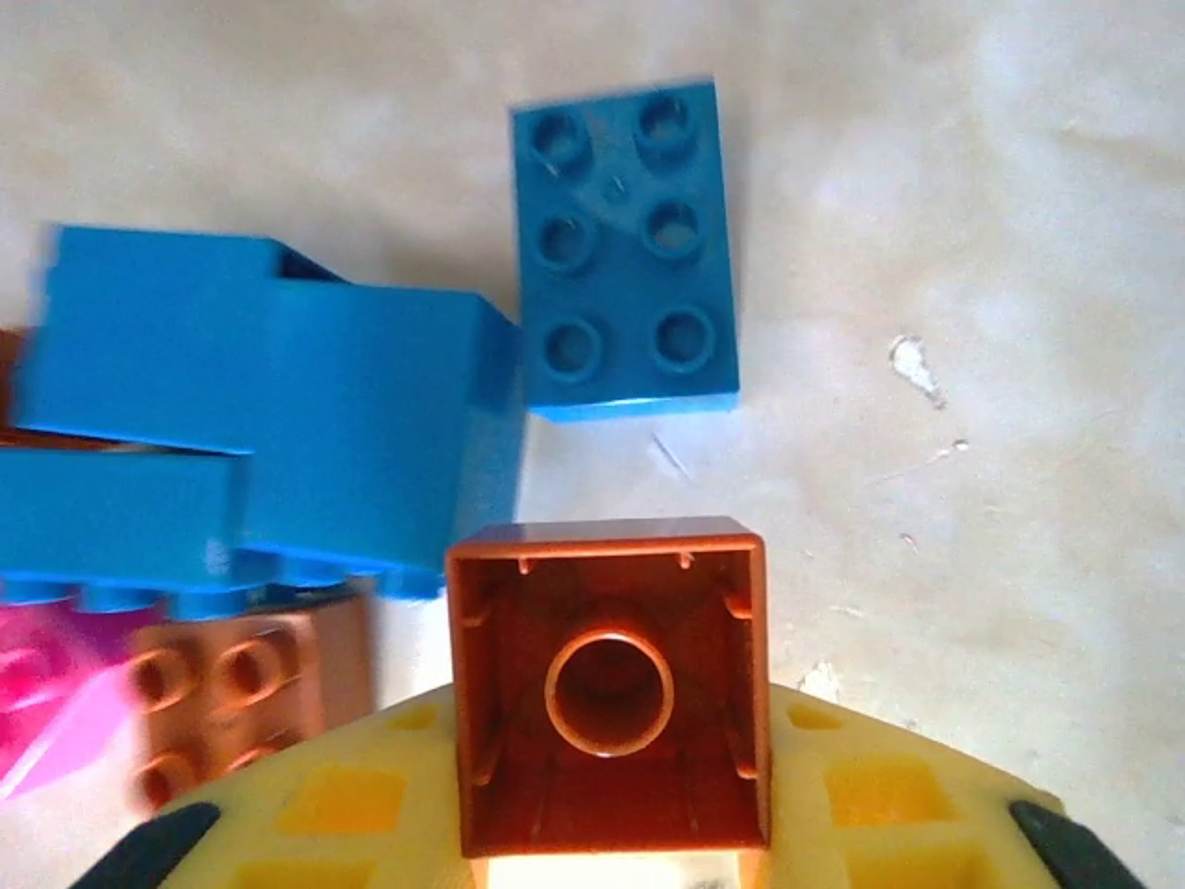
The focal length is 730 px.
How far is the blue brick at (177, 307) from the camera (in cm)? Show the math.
Real size ≈ 3.1 cm
Opposite edges: (161, 443), (187, 233)
Size in the image = √((187 − 161)² + (443 − 233)²) = 212 px
Distance = focal length × real size / size in the image = 730 × 3.1 / 212 = 10.7 cm
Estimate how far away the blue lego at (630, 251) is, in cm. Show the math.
Real size ≈ 3.0 cm
Opposite edges: (521, 259), (726, 244)
Size in the image = √((726 − 521)² + (259 − 244)²) = 206 px
Distance = focal length × real size / size in the image = 730 × 3.0 / 206 = 10.6 cm
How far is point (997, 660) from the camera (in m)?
0.113
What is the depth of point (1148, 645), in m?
0.110
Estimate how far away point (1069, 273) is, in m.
0.115
